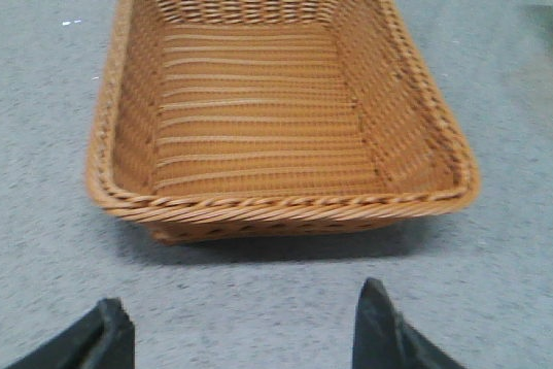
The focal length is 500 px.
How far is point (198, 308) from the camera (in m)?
0.319
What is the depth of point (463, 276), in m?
0.349
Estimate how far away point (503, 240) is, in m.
0.373
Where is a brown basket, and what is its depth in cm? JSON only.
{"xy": [253, 118], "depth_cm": 42.6}
